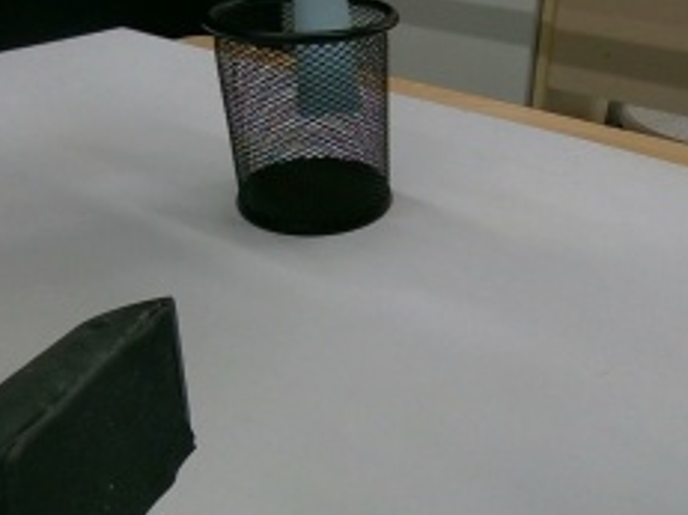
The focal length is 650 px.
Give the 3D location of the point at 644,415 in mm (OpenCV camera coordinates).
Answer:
(104, 55, 211)

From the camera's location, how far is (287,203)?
12.68 inches

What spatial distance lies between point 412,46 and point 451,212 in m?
1.441

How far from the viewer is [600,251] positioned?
30.6cm

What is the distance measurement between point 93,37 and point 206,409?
560mm

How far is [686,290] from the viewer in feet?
0.896

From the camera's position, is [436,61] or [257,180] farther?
[436,61]

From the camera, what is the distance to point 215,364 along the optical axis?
0.812 ft

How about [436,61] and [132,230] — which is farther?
[436,61]

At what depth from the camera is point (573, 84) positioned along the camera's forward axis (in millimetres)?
1479

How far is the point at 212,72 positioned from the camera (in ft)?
1.869

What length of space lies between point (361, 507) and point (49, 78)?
485 mm

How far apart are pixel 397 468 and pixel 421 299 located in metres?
0.093

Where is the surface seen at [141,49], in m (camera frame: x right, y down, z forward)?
(-0.185, -0.193, 0.638)

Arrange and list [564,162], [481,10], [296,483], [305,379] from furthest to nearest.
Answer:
[481,10] → [564,162] → [305,379] → [296,483]

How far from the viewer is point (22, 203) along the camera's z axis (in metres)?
0.365

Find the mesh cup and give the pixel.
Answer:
(311, 114)

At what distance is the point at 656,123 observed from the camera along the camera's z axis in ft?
6.041
